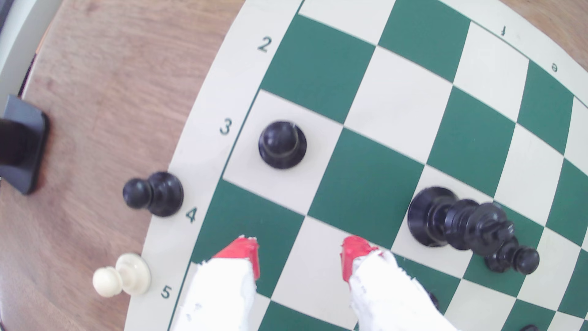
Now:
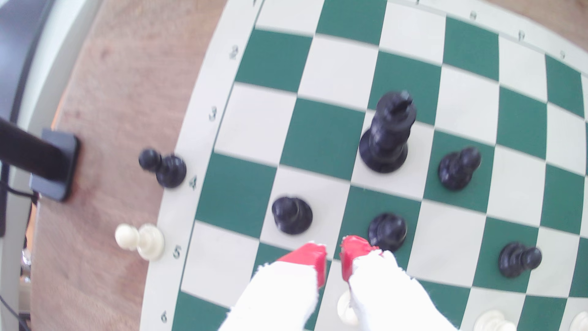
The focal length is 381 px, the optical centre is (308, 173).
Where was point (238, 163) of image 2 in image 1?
[252, 202]
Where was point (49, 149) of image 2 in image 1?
[13, 132]
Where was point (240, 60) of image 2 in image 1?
[271, 59]
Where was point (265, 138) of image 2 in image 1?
[293, 175]
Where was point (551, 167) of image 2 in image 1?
[579, 255]
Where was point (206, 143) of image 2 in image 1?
[213, 166]
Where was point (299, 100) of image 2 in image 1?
[346, 131]
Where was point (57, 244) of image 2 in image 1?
[22, 242]
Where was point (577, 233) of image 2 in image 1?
[577, 318]
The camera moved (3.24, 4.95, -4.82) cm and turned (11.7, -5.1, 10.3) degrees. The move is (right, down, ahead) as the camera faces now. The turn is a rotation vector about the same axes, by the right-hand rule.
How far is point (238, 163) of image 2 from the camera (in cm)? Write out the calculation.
In image 1: (252, 202)
Lens distortion: small
Without the rotation = (252, 202) rotated by (-11.7, 5.1, -10.3) degrees = (298, 289)
Shift in y = 289 - 163 = 126 px
Pixels from centre = 289 - 173 = 116 px
Depth = (focal length * move down - pixels from centre * move ahead) / shift = (381 * 4.95 - 116 * (-4.82)) / 126 = (1885.95 - (-559.12)) / 126 = 2445.07 / 126 = 19.4 cm
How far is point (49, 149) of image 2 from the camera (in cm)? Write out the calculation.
In image 1: (13, 132)
Lens distortion: too large to triangulate
Estimated depth ~ 19.4 cm
